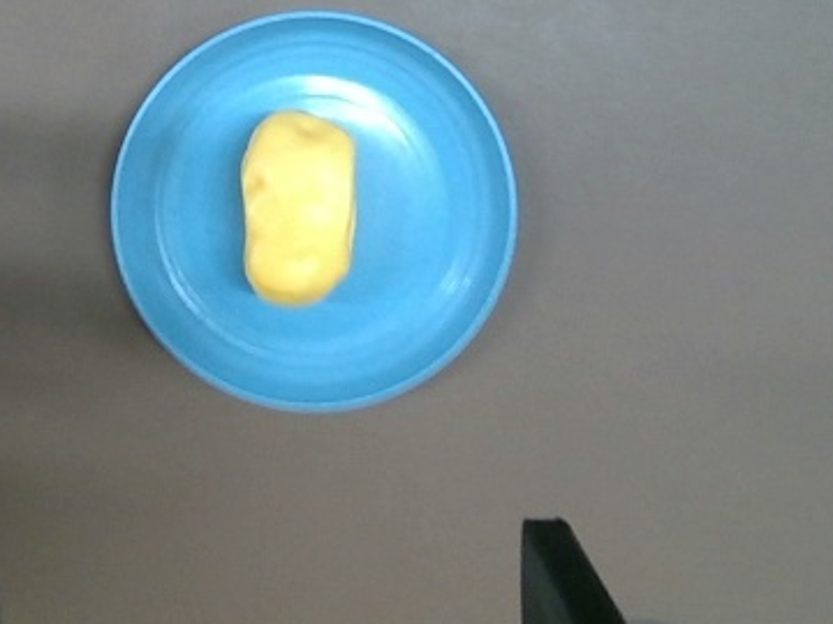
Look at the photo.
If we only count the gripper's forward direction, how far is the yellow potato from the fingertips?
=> The yellow potato is 24.9 cm ahead.
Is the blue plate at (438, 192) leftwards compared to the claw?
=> Nope
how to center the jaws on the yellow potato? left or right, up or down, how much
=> The offset is 0.5 cm right and 5.9 cm up.
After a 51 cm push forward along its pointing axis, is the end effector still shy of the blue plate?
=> Nope
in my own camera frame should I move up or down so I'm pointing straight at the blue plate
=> I'd say up.
